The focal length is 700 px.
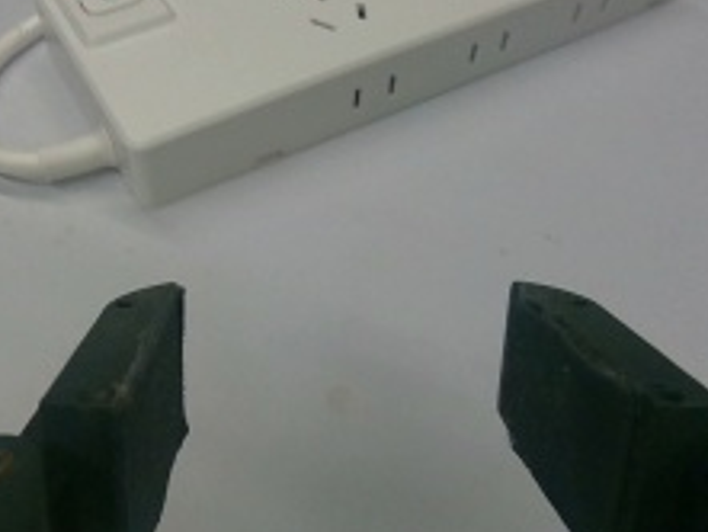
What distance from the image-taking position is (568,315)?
0.09 meters

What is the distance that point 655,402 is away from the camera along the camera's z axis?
74mm

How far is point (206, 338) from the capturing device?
0.566ft

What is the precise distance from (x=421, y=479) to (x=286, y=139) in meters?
0.10

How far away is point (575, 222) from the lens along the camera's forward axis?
206 millimetres

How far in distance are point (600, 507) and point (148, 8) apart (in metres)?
0.19

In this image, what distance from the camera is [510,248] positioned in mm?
198

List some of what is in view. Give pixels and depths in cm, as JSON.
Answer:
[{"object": "power strip", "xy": [373, 33], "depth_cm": 21.0}]

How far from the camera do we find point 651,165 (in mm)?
222

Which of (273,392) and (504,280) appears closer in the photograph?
(273,392)

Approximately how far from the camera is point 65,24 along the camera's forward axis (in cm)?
20.4

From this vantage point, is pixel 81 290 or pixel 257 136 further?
pixel 257 136

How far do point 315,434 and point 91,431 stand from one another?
97mm

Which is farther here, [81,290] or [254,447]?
[81,290]

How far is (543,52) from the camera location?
249 mm

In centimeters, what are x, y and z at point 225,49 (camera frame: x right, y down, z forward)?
(-3.7, -6.2, 20.1)

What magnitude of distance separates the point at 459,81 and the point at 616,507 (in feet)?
0.58

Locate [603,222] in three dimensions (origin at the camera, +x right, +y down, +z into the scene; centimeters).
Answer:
(7.0, -1.2, 20.7)
